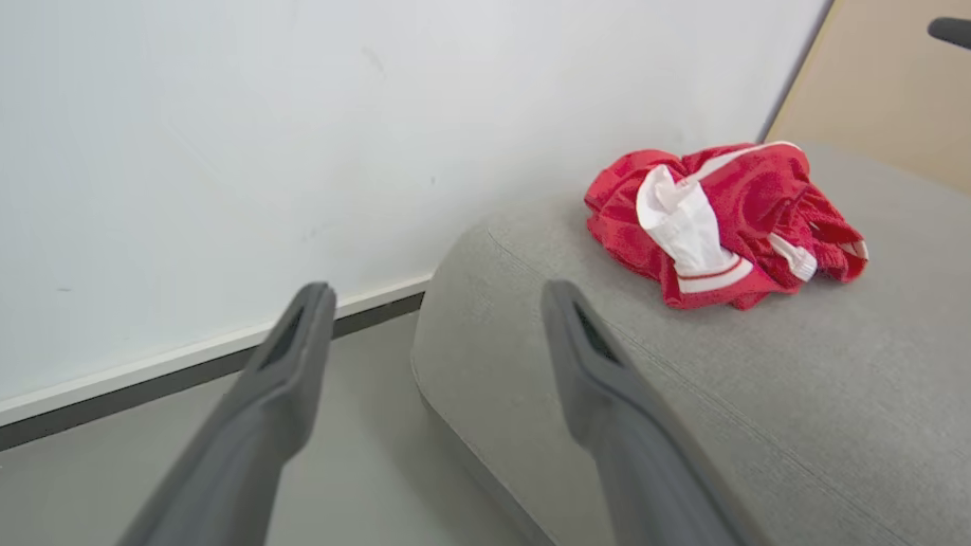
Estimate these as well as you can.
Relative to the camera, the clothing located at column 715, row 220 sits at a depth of 42 cm.
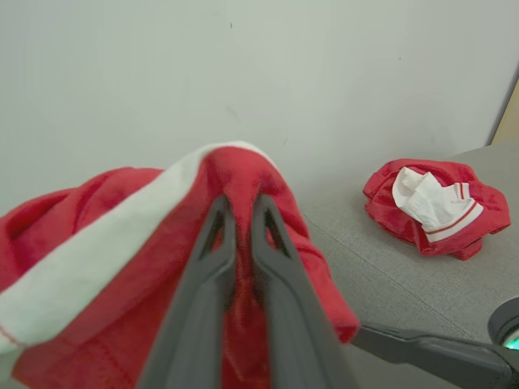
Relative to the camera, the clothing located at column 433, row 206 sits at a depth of 47 cm.
